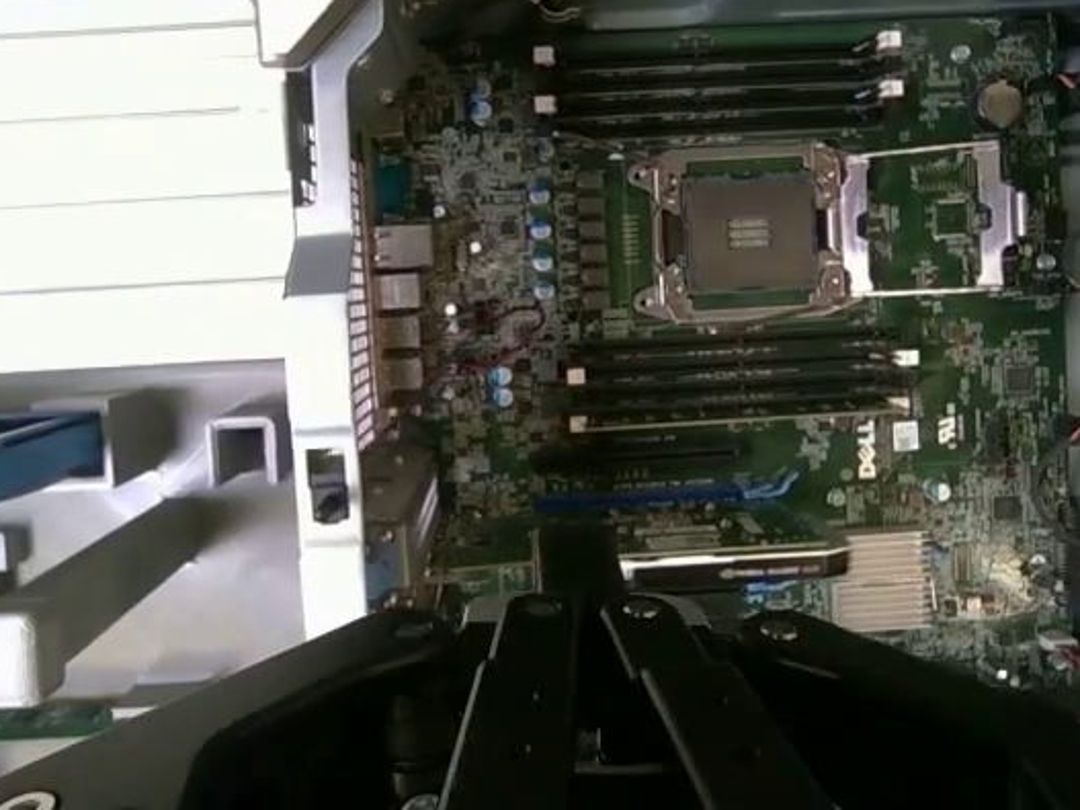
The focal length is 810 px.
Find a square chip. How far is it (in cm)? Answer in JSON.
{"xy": [749, 226], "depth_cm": 35.5}
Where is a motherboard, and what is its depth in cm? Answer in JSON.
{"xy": [716, 286], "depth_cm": 35.5}
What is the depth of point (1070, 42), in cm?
36.5
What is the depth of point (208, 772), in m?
0.081
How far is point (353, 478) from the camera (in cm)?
21.1
